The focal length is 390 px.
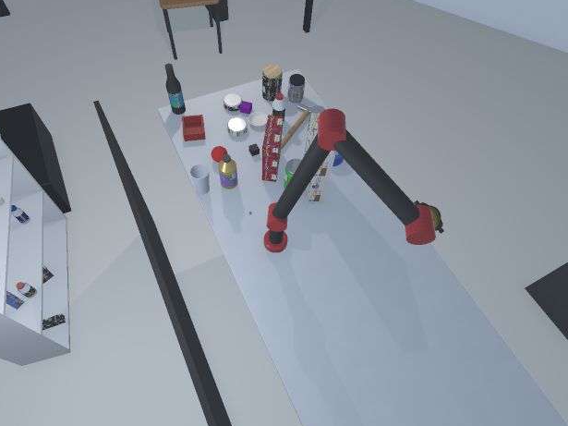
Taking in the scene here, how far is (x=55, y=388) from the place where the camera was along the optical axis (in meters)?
1.91

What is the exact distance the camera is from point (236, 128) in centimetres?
164.9

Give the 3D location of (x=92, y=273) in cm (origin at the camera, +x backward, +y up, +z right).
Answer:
(-222.6, -34.5, -110.0)

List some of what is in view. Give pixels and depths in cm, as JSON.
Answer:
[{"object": "hammer", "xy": [296, 124], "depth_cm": 169.6}, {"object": "jar", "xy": [271, 81], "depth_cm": 169.5}, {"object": "cup", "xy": [199, 173], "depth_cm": 147.6}]

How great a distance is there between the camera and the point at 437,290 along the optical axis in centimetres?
135.2

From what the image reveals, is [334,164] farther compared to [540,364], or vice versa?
[540,364]

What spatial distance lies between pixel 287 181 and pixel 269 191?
98 mm

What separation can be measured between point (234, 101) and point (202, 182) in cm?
49.9

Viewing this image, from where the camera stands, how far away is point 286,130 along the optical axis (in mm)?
1707

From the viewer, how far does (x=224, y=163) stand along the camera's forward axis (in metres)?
1.42

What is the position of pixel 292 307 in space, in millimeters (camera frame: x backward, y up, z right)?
(-1292, -316, 28)

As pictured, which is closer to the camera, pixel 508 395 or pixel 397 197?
pixel 397 197

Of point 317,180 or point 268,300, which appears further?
point 317,180

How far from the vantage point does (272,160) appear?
1443mm

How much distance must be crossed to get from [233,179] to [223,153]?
13.6 cm

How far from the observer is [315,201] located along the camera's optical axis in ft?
4.93

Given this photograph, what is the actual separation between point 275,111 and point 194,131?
36.1cm

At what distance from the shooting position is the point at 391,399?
1159 mm
